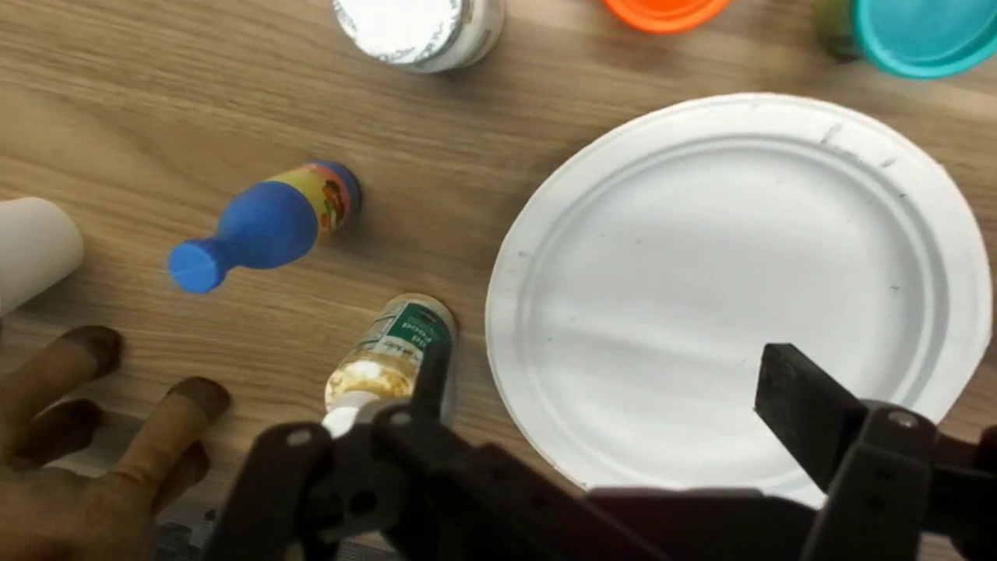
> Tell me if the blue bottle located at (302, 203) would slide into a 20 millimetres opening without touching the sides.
No.
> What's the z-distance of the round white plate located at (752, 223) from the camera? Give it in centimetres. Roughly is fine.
26 centimetres.
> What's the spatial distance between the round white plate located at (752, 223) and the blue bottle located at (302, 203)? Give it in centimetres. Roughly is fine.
19 centimetres.
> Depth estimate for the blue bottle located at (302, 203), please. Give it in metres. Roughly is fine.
0.22 metres.
